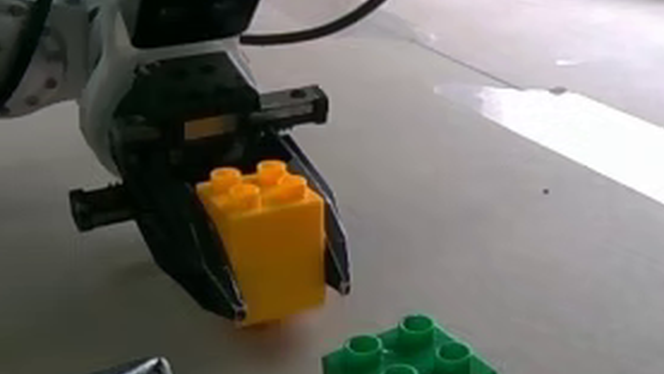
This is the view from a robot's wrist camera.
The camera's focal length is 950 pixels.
1. Measure the width of the yellow cube from the image. (Unit: inches)
1.2
2. How long is the yellow cube in inches?
1.8
3. Report the depth value at the yellow cube. (Unit: inches)
11.1
